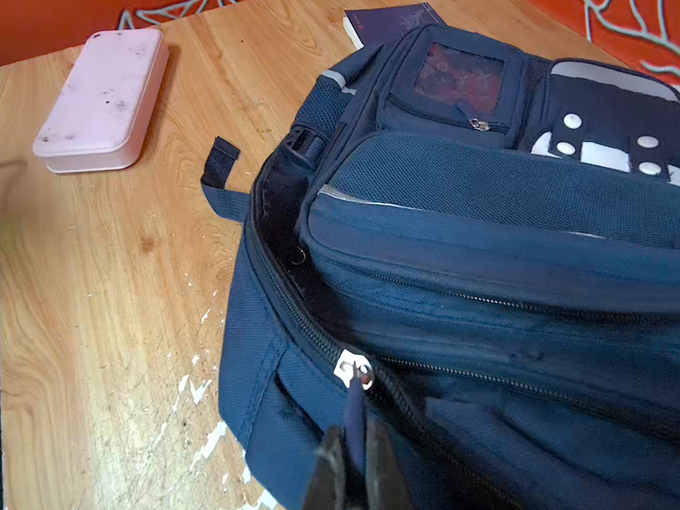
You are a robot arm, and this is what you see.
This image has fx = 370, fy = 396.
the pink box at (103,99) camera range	38.5 cm
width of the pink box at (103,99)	10.7 cm
